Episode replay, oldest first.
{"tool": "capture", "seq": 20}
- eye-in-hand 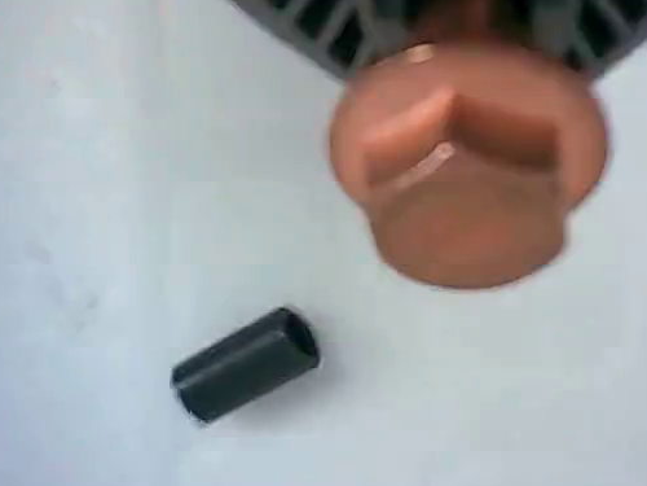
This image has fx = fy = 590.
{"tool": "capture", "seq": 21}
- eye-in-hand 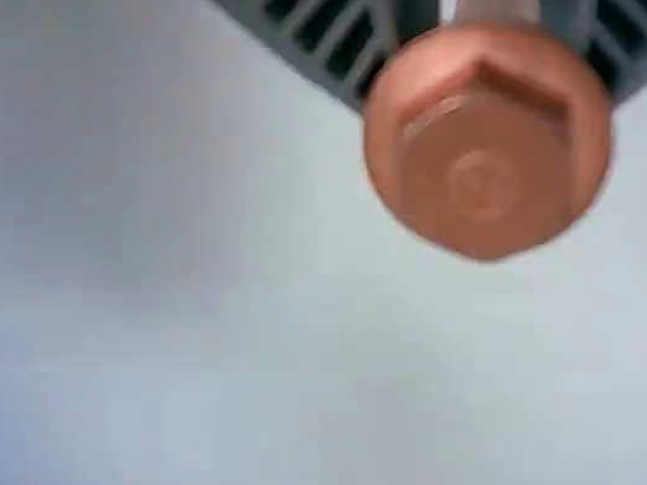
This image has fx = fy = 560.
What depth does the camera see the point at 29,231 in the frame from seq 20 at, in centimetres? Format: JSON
{"answer_cm": 26.8}
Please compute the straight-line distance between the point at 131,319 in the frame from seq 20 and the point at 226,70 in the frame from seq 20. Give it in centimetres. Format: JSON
{"answer_cm": 12.9}
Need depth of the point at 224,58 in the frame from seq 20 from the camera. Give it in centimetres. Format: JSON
{"answer_cm": 28.1}
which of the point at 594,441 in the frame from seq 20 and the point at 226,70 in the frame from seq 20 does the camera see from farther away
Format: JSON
{"answer": "point at 594,441 in the frame from seq 20"}
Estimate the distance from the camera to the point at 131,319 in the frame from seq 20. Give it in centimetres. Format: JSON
{"answer_cm": 28.1}
